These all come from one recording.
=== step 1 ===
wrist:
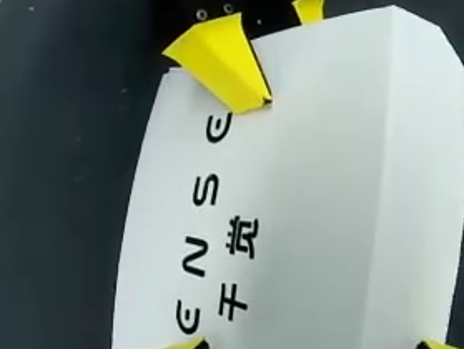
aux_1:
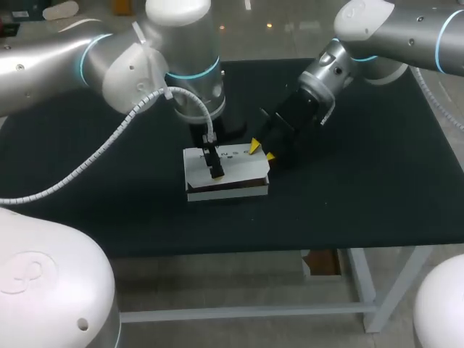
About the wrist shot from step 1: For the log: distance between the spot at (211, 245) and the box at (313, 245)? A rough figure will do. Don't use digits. Forty-four millimetres
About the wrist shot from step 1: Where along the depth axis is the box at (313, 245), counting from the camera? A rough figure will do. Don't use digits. One hundred two millimetres
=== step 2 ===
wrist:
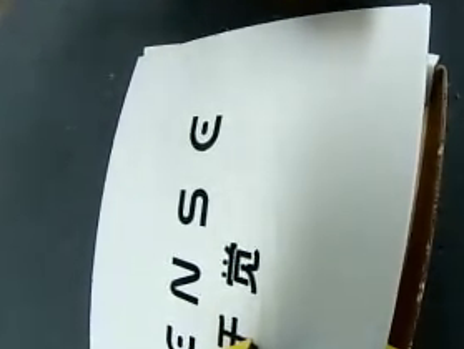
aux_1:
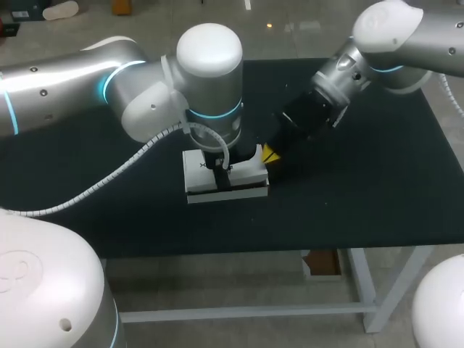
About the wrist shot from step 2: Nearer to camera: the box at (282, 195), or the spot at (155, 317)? The box at (282, 195)
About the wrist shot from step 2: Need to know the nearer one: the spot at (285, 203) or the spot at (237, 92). The spot at (285, 203)
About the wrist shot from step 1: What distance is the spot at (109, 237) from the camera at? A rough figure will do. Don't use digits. Two hundred thirty-two millimetres
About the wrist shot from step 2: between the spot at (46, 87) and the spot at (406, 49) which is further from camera The spot at (46, 87)
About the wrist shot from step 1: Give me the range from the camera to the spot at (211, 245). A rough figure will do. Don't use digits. One hundred thirty-one millimetres
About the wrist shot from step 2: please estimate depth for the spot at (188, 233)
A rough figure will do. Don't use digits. One hundred twenty-two millimetres
